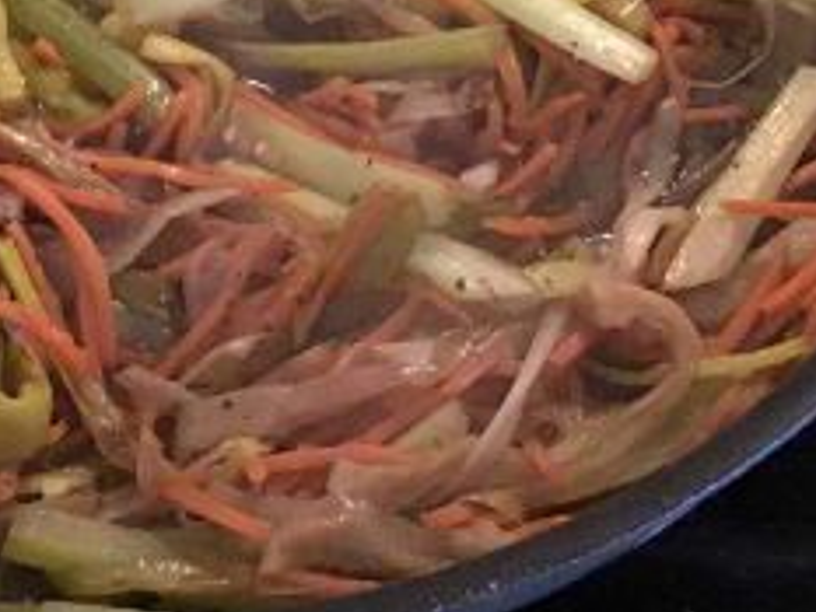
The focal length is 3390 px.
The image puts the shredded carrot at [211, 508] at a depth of 55.8 cm.
